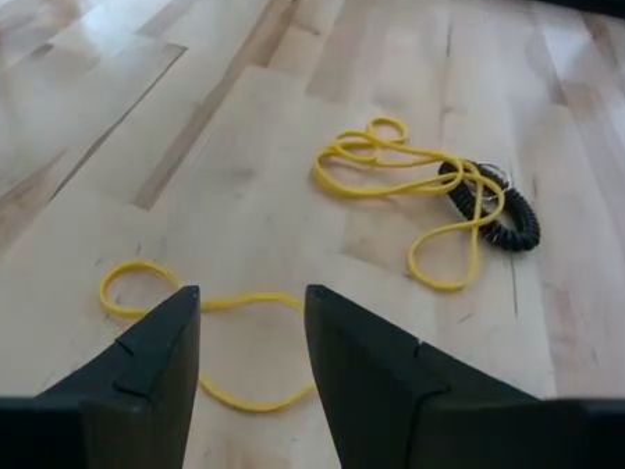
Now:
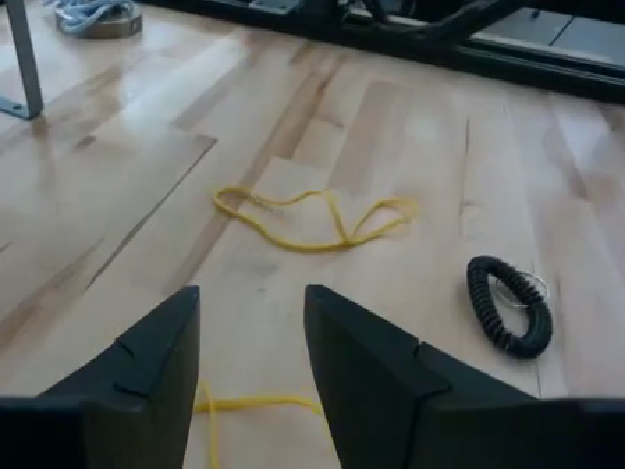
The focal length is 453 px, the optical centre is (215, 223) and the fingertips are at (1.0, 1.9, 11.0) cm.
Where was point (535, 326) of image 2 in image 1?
[521, 225]
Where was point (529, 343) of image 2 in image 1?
[510, 238]
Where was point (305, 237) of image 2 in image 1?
[284, 143]
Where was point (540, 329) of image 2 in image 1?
[527, 228]
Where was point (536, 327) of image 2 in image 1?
[522, 227]
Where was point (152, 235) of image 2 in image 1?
[119, 145]
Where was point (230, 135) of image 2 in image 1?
[202, 43]
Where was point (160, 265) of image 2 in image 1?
[130, 175]
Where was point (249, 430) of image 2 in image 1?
[230, 330]
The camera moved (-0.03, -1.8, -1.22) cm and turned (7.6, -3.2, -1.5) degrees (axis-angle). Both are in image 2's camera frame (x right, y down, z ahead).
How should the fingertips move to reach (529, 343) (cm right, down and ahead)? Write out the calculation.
Same point in image 1: (510, 238)
Lens distortion: small
Without the rotation = (510, 238) rotated by (-7.6, 3.2, 1.5) degrees = (551, 309)
Parallax in y = 309 − 343 = -34 px
Pixels from centre = 309 − 223 = 86 px
Depth = (focal length × move down − pixels from centre × move ahead) / parallax = (453 × (-1.8) − 86 × (-1.22)) / (-34) = (-815.4 − (-104.92)) / (-34) = -710.48 / (-34) = 20.9 cm
Right of the camera ≈ 14.7 cm
Down from the camera ≈ 5.6 cm
Offset = (right, down, depth) − fingertips = (14.7, 5.6, 20.9) − (1.0, 1.9, 11.0) = (13.7, 3.7, 9.9) cm
Between the fingers? no
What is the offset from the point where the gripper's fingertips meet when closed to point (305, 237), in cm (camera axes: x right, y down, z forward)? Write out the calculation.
Same point in image 1: (284, 143)
Lens distortion: small
Without the rotation = (284, 143) rotated by (-7.6, 3.2, 1.5) degrees = (310, 206)
Parallax in y = 206 − 237 = -31 px
Pixels from centre = 206 − 223 = -17 px
Depth = (focal length × move down − pixels from centre × move ahead) / parallax = (453 × (-1.8) − (-17) × (-1.22)) / (-31) = (-815.4 − 20.74) / (-31) = -836.14 / (-31) = 27.0 cm
Right of the camera = (x − centre x) × depth / focal length = (305 − 215) × 27.0 / 453 = 5.4 cm
Down from the camera = (y − centre y) × depth / focal length = (237 − 223) × 27.0 / 453 = 0.8 cm
Offset = (right, down, depth) − fingertips = (5.4, 0.8, 27.0) − (1.0, 1.9, 11.0) = (4.4, -1.1, 16.0) cm
Between the fingers? no
